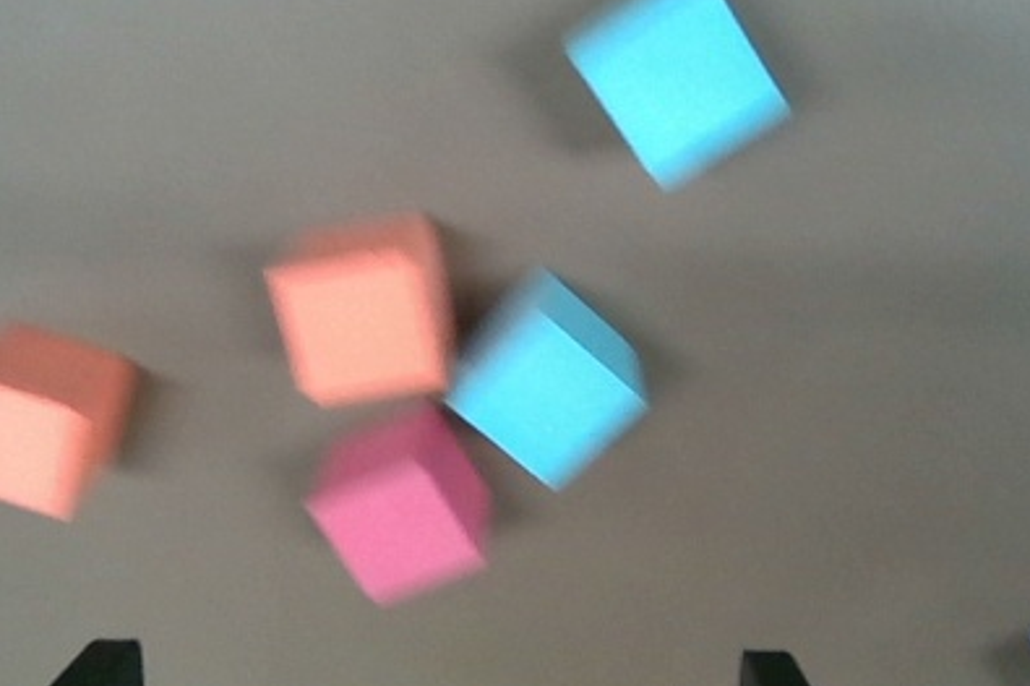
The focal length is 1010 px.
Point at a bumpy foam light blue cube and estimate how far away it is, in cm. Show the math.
Position in the image: (546, 384)
Endpoints: (495, 441), (607, 320)
Size in the image = √((607 - 495)² + (441 - 320)²) = 165 px
Actual size ≈ 7.8 cm
Depth = focal length × actual size / size in the image = 1010 × 7.8 / 165 = 47.7 cm
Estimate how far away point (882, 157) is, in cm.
46.1
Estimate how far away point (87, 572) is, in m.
0.561
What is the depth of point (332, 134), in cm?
46.3
